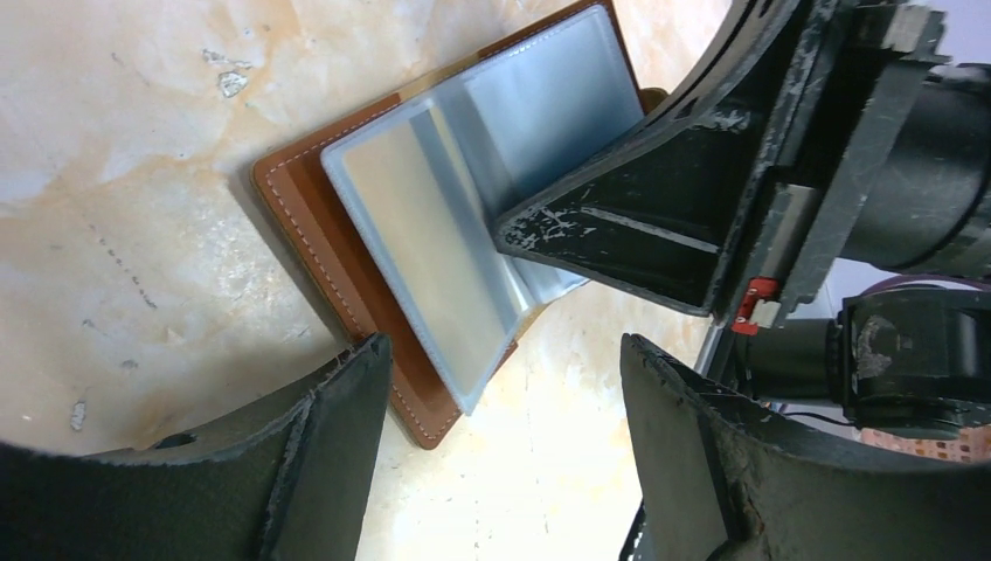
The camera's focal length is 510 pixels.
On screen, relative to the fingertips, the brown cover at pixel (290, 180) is higher.
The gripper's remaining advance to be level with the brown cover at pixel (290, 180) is 1 inch.
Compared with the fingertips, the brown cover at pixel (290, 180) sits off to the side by 2 inches to the left.
